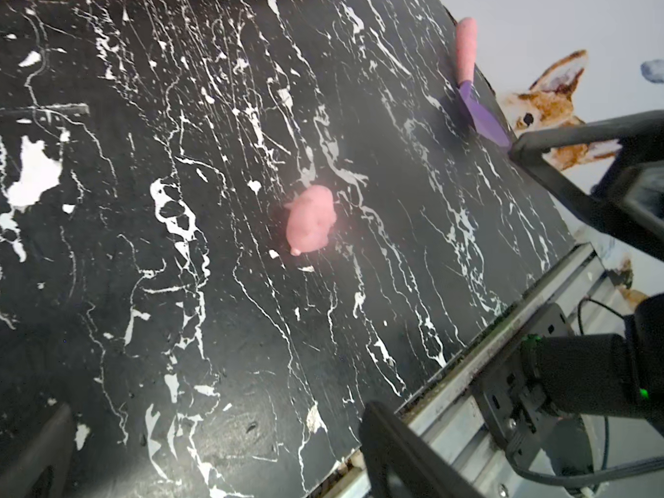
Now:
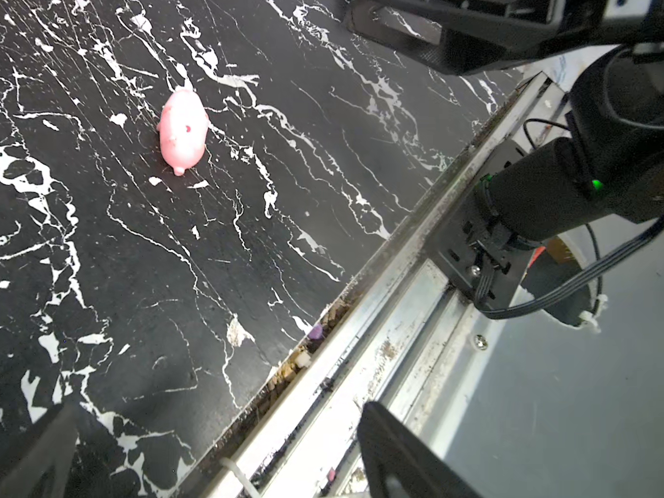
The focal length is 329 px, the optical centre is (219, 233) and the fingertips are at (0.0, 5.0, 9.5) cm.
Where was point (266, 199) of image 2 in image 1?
[356, 299]
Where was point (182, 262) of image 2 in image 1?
[283, 339]
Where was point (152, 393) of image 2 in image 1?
[242, 455]
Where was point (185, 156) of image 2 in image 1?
[307, 243]
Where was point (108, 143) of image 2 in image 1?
[243, 206]
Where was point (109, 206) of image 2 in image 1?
[235, 267]
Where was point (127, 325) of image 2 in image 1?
[232, 385]
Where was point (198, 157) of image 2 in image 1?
[316, 246]
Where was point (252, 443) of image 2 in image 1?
out of view
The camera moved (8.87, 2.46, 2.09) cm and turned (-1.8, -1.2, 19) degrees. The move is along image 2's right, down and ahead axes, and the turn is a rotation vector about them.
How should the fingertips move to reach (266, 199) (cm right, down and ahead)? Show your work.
In image 1: (356, 299)
Lens distortion: small
With the camera's turn undone = (356, 299) rotated by (1.8, 1.2, -19) degrees = (376, 240)
Shift in x = 376 - 266 = 110 px
Pixels from centre = 376 - 219 = 157 px
Depth = (focal length * move right - pixels from centre * move ahead) / shift = (329 * 8.87 - 157 * 2.09) / 110 = (2918.23 - 328.13) / 110 = 2590.1 / 110 = 23.5 cm
Right of the camera = (x - centre x) * depth / focal length = (266 - 219) * 23.5 / 329 = 3.4 cm
Down from the camera = (y - centre y) * depth / focal length = (199 - 233) * 23.5 / 329 = -2.4 cm
From the fingertips = (right, down, depth) - fingertips = (3.4, -2.4, 23.5) - (0.0, 5.0, 9.5) = (3.4, -7.4, 14.0) cm
Would closing now pinch that exact spot? no
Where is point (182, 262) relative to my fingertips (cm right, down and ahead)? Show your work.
In image 1: (283, 339)
Lens distortion: small
With the camera's turn undone = (283, 339) rotated by (1.8, 1.2, -19) degrees = (319, 301)
Shift in x = 319 - 182 = 137 px
Pixels from centre = 319 - 219 = 100 px
Depth = (focal length * move right - pixels from centre * move ahead) / shift = (329 * 8.87 - 100 * 2.09) / 137 = (2918.23 - 209) / 137 = 2709.23 / 137 = 19.8 cm
Right of the camera = (x - centre x) * depth / focal length = (182 - 219) * 19.8 / 329 = -2.2 cm
Down from the camera = (y - centre y) * depth / focal length = (262 - 233) * 19.8 / 329 = 1.7 cm
From the fingertips = (right, down, depth) - fingertips = (-2.2, 1.7, 19.8) - (0.0, 5.0, 9.5) = (-2.2, -3.3, 10.3) cm
Would closing now pinch that exact spot? no
